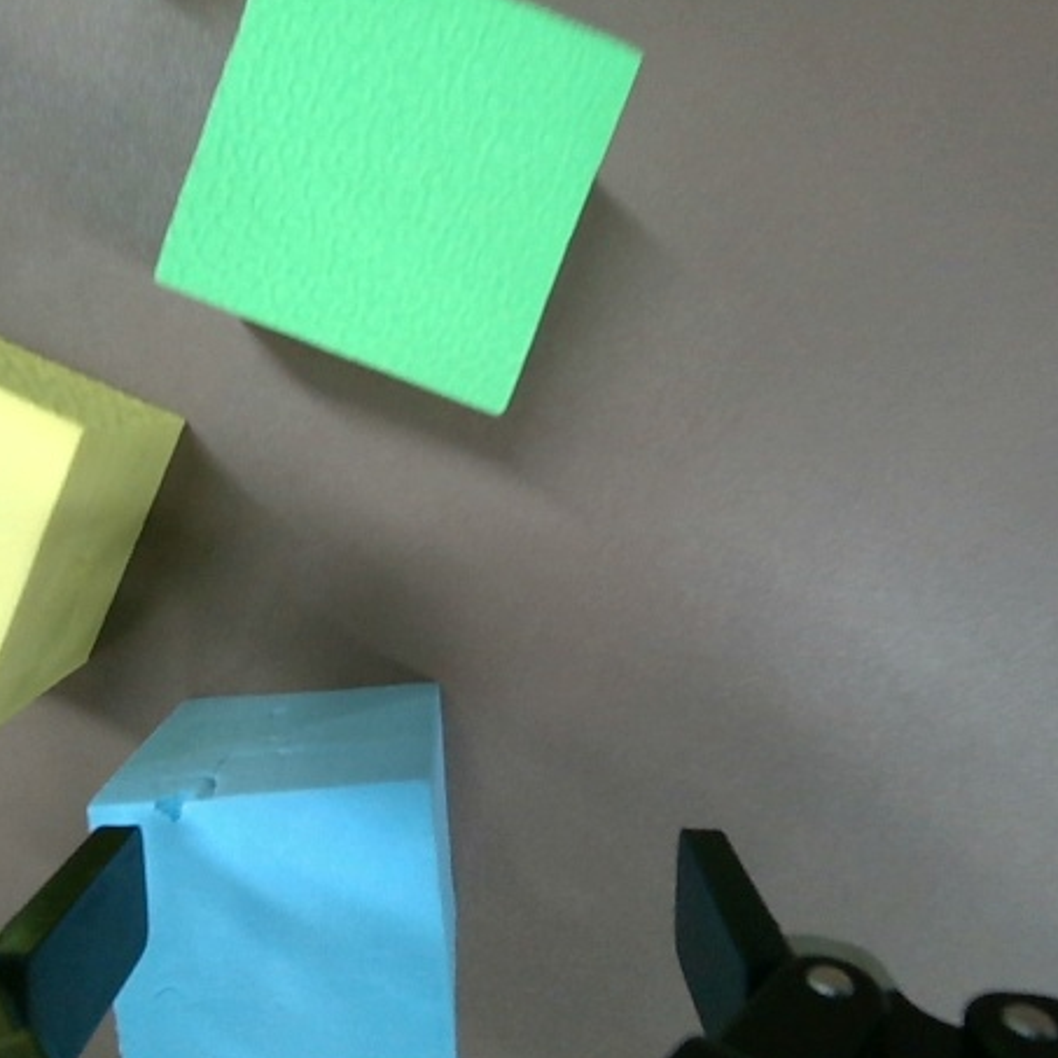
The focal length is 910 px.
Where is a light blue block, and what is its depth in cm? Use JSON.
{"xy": [297, 970], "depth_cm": 15.9}
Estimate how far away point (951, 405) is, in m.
0.211
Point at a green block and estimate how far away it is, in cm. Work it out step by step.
Location: (409, 124)
Edge pixels: (216, 94), (571, 231)
Apparent size = sqrt((571 - 216)^2 + (231 - 94)^2) = 381 px
True size: about 5.9 cm
Depth = focal length * true size / apparent size = 910 * 5.9 / 381 = 14.1 cm
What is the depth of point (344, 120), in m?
0.140
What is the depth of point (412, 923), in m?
0.159
